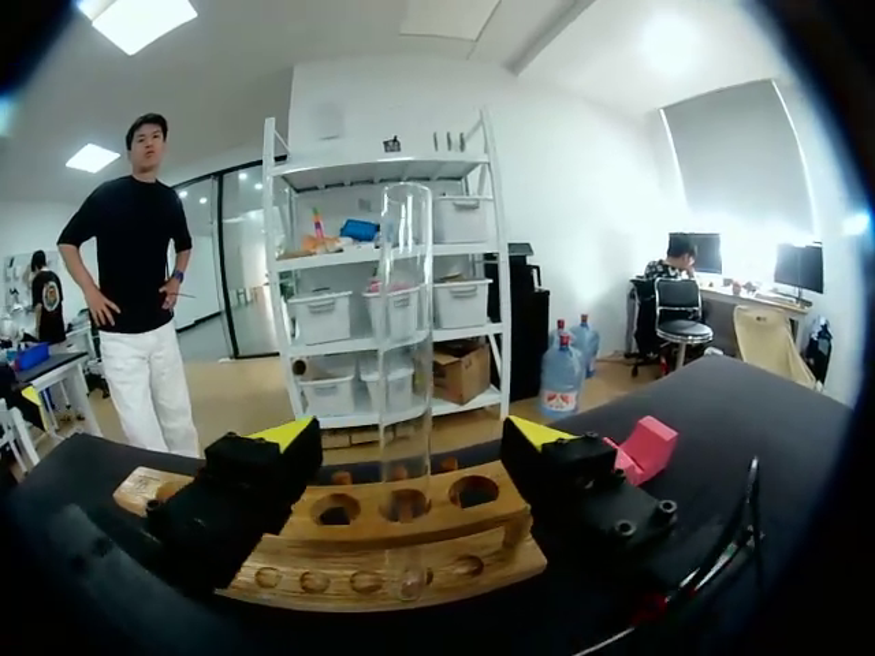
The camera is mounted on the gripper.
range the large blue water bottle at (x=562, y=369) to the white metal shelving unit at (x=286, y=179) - 1796 millimetres.
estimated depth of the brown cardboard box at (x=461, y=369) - 1431 millimetres.
